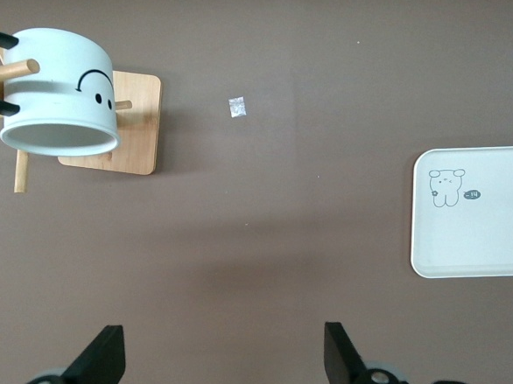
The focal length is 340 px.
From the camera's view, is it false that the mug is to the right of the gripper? Yes
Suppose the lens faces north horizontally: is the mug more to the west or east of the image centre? West
